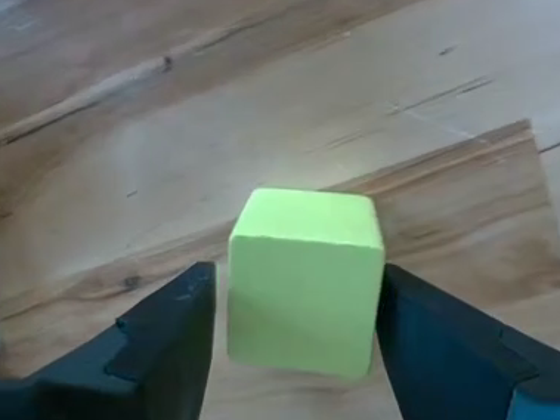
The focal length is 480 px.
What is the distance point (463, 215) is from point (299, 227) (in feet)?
0.154

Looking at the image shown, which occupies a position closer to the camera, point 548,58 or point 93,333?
point 548,58

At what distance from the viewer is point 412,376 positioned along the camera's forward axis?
0.088 m

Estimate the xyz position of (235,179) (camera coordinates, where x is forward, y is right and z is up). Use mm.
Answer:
(122, -11, 8)

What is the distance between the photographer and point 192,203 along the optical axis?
0.126 metres

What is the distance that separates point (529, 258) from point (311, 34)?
0.075 metres

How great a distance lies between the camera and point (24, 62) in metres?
0.118

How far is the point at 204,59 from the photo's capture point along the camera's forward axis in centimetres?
11.3

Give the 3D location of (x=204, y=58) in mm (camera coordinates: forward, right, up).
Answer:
(113, -18, 36)

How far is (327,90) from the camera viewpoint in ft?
0.366

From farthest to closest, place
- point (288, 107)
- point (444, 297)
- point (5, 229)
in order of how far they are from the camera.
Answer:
point (5, 229) > point (288, 107) > point (444, 297)

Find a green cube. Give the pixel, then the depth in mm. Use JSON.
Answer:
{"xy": [305, 280], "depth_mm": 91}

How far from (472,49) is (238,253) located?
6.7cm

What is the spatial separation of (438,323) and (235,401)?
0.089 m

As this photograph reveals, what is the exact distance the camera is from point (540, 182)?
0.113 meters

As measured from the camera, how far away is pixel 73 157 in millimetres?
126

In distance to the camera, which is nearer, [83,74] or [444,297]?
[444,297]

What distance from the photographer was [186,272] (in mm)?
97
